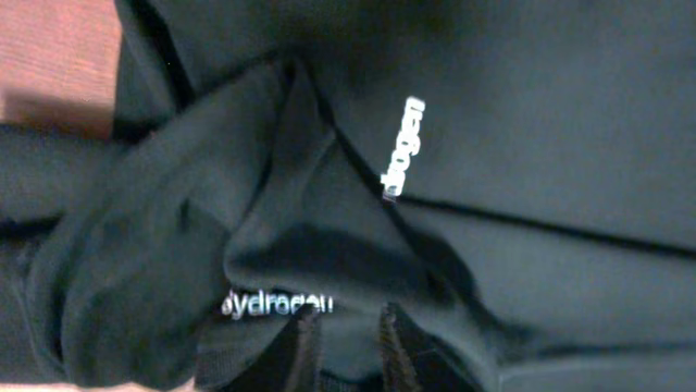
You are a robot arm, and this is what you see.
Operator: how much do we shift the wrist sideways to center the fingers on the black garment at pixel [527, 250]
Answer in centimetres. Return JSON. Positive means right.
Robot: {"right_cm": 9.7}
